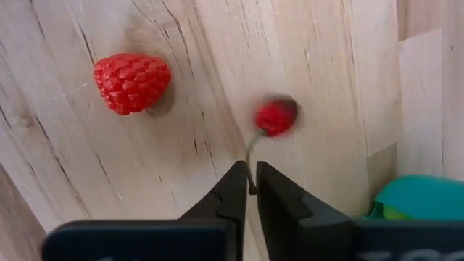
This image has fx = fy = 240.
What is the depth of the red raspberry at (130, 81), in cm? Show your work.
Real span ~ 2.7 cm
Endpoints: (100, 92), (168, 68)
Span in pixels = sqrt((168 - 100)**2 + (92 - 68)**2) = 72 px
Depth = focal length * real span / span in pixels = 240 * 2.7 / 72 = 9.0 cm
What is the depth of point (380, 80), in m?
0.154
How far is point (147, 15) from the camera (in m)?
0.098
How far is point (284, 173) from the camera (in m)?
0.141
